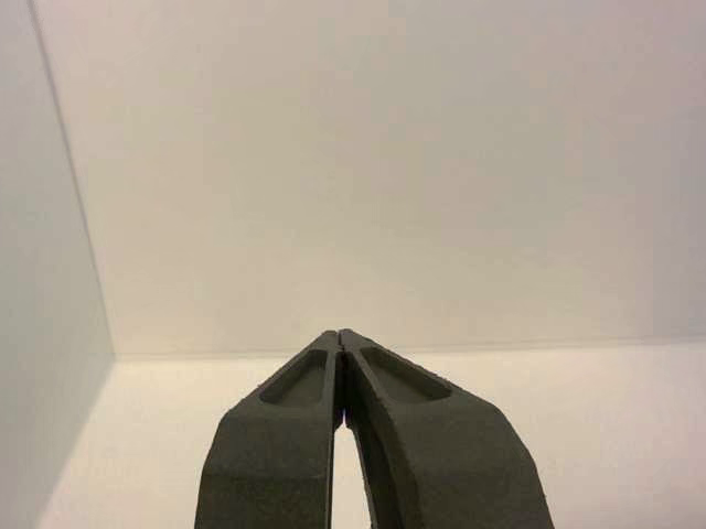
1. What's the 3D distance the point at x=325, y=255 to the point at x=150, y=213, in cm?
Somewhere around 22.8 centimeters.
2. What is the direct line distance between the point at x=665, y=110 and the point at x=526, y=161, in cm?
It's about 16.4 centimeters.
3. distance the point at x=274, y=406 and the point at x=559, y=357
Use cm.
About 71.0 centimeters apart.
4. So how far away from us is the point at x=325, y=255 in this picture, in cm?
It's roughly 62.5 centimeters from the lens.
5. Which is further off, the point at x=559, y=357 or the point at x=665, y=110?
It would be the point at x=559, y=357.
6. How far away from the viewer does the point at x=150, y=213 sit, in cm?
Estimated at 57.4 centimeters.
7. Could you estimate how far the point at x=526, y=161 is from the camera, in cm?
Around 59.8 centimeters.
